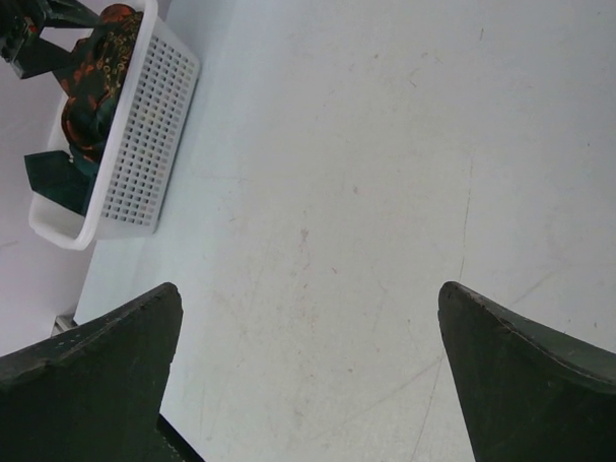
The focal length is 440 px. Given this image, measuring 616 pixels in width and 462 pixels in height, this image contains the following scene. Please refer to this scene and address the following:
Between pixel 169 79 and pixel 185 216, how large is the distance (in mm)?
190

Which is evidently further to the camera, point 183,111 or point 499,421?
point 183,111

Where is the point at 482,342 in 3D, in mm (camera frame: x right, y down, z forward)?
(44, 28, 109)

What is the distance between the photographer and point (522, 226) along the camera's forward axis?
30.1 centimetres

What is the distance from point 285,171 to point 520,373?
16.08 inches

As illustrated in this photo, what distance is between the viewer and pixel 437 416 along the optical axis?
312 millimetres

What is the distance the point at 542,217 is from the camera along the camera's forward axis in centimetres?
29.3

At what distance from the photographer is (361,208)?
39.9cm

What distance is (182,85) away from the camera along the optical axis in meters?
0.626

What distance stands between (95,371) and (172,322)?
1.87 inches

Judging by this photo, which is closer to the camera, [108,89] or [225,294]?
[225,294]

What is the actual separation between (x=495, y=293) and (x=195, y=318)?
0.361 m

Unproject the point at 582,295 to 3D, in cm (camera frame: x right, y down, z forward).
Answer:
(17.0, 4.0, 26.8)

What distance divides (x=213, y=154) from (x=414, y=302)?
1.168ft

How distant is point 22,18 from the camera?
19.28 inches

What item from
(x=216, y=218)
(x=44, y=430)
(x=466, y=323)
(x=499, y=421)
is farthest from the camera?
(x=216, y=218)

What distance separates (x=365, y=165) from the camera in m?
0.407

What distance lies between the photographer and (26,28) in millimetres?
494

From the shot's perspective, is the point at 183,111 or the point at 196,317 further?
the point at 183,111

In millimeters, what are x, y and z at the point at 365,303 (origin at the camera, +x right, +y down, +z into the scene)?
(49, 62, 374)

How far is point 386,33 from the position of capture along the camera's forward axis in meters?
0.426

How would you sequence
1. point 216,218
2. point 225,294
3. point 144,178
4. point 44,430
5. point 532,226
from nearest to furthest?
point 44,430 → point 532,226 → point 225,294 → point 216,218 → point 144,178

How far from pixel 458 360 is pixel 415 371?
217 mm
